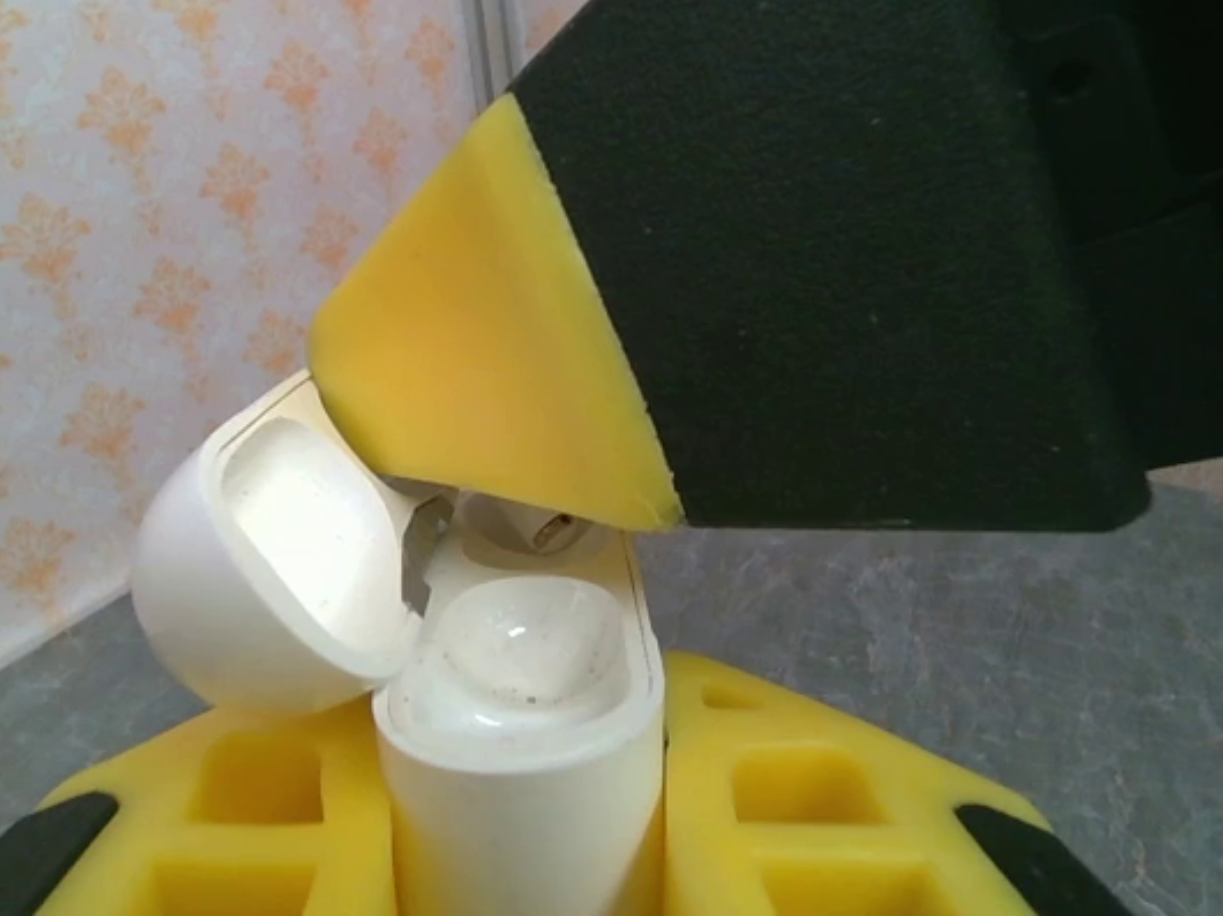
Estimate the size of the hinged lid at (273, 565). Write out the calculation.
Physical span ≈ 2.0 cm
Edge pixels: (185, 463), (377, 685)
Span in the image = √((377 − 185)² + (685 − 463)²) = 294 px
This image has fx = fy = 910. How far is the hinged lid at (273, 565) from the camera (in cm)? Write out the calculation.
Distance from the camera = focal length × physical span ÷ span in the image = 910 × 2.0 ÷ 294 = 6.2 cm
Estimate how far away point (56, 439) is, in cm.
57.3
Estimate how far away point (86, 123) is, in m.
0.560
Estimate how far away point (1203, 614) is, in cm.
45.1
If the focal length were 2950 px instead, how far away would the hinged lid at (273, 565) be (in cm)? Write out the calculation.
Distance from the camera = focal length × physical span ÷ span in the image = 2950 × 2.0 ÷ 294 = 20.1 cm
